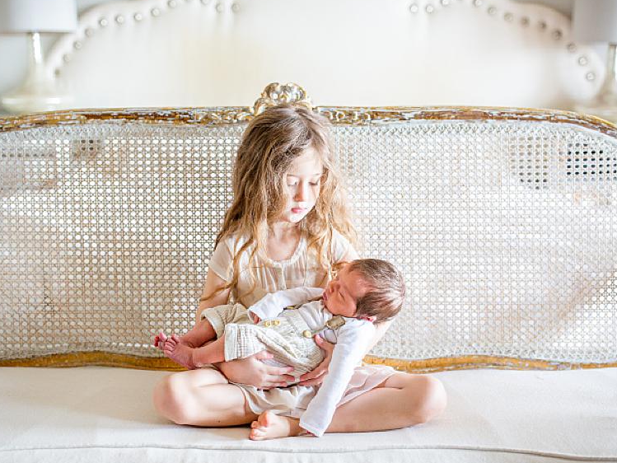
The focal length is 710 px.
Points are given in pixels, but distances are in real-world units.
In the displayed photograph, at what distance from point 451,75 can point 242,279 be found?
2.25 m

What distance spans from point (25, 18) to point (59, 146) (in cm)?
171

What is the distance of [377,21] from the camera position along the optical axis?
3355 millimetres

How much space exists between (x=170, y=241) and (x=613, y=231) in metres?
1.08

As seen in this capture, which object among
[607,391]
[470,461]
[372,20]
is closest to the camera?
[470,461]

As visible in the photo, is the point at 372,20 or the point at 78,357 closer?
the point at 78,357

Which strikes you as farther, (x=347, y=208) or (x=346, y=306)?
(x=347, y=208)

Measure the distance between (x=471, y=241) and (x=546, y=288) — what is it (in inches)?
8.6

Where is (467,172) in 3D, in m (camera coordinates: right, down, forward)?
(0.38, -0.14, 1.71)

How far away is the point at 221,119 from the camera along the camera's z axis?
168 cm

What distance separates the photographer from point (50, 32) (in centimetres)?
329

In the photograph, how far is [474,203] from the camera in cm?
172

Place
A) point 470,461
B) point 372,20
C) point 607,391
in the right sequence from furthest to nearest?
1. point 372,20
2. point 607,391
3. point 470,461

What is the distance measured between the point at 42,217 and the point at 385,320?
34.2 inches

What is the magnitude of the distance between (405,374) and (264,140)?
568 millimetres

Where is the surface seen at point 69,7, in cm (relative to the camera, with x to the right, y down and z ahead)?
(-108, -101, 318)

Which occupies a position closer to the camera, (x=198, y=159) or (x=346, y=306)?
(x=346, y=306)

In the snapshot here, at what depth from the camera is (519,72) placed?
3.44 metres

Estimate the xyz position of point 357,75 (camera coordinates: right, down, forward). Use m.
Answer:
(0.23, -0.75, 3.42)

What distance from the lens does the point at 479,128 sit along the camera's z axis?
1704 mm

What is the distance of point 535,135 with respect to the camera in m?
1.72

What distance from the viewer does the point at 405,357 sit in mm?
1723

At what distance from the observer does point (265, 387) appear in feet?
4.65
